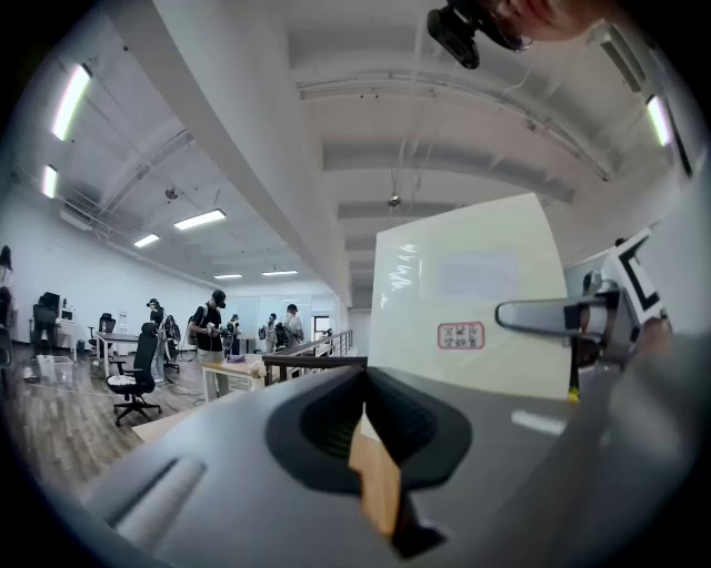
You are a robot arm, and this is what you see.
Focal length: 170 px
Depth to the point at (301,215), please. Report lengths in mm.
1698 mm
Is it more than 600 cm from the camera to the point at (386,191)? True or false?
false
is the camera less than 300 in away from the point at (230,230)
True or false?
true
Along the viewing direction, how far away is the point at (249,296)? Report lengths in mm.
5789 mm
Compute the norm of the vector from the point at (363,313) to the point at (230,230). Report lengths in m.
5.568 m
